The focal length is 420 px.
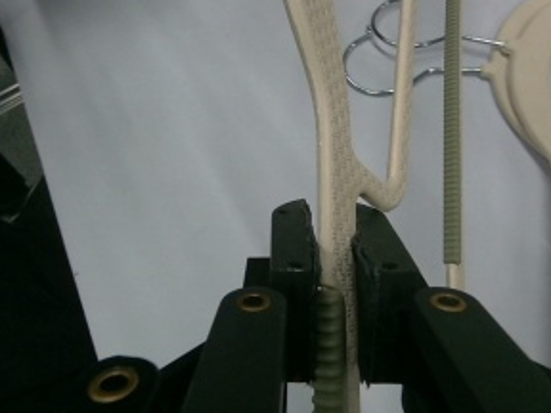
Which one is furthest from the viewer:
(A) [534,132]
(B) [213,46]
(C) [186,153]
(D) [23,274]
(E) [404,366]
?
(D) [23,274]

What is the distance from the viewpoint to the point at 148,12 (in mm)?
303

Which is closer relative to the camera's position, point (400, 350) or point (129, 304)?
point (400, 350)

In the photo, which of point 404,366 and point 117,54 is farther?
point 117,54

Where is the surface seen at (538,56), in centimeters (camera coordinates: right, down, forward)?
(14.0, -8.0, 21.6)

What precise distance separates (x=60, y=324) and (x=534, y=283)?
10.83 inches

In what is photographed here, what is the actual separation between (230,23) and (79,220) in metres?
0.160

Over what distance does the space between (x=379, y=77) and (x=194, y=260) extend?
0.145 m

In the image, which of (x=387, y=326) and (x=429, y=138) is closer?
(x=387, y=326)

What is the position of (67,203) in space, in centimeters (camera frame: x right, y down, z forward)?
(-11.9, -0.2, 24.3)

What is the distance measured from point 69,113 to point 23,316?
13.7cm

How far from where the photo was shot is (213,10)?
0.290 meters

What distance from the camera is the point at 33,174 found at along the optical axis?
106.7 centimetres

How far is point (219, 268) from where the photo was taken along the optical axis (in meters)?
0.205

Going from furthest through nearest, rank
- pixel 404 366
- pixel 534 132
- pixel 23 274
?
1. pixel 23 274
2. pixel 534 132
3. pixel 404 366

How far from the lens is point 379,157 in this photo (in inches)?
8.42

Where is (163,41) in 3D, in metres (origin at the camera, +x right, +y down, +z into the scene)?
(-0.076, -0.113, 0.287)

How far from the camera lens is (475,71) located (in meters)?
0.223

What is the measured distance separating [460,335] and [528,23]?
0.774 ft

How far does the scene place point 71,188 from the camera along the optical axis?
0.247 metres

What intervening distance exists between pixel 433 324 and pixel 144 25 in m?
0.300

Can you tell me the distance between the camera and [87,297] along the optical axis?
21.4 centimetres

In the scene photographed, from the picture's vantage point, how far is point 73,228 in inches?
9.23
